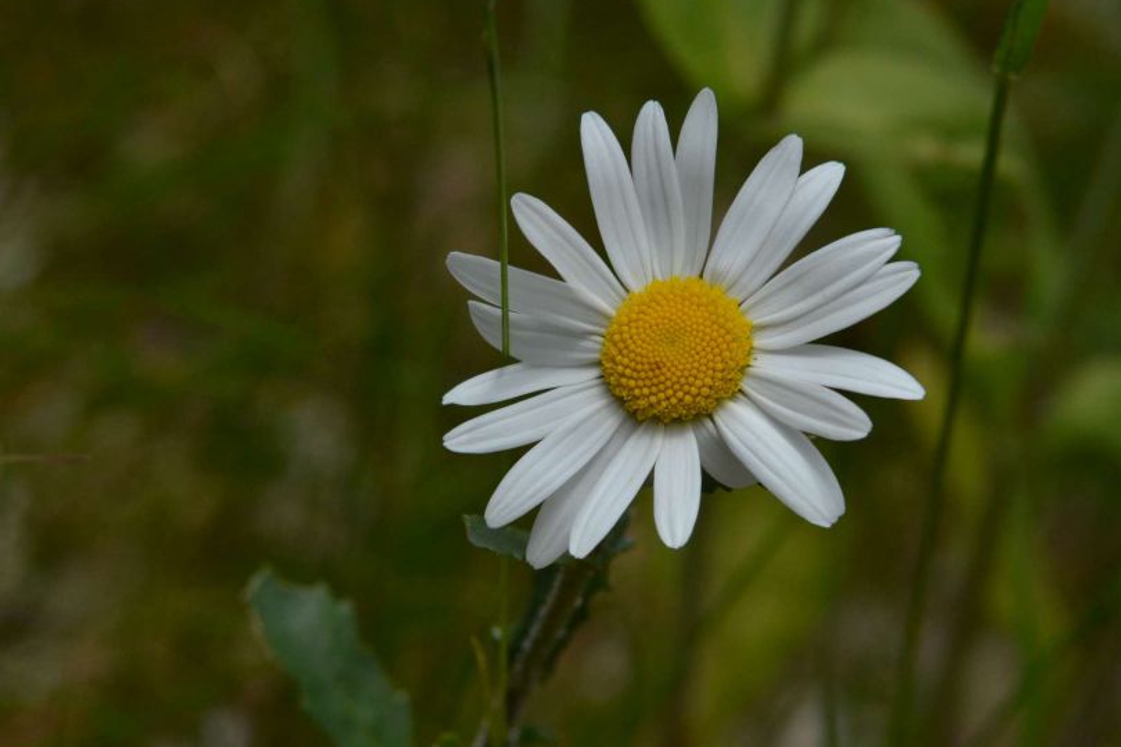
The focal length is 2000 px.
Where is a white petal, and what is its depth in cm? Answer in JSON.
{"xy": [698, 176], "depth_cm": 19.3}
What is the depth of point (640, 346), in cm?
19.0
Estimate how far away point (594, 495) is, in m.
0.183
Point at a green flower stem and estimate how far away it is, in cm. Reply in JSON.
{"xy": [554, 621], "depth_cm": 19.1}
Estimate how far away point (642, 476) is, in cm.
18.5
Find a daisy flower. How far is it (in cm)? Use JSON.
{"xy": [676, 339], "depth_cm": 19.1}
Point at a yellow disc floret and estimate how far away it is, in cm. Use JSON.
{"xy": [676, 350], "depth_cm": 19.0}
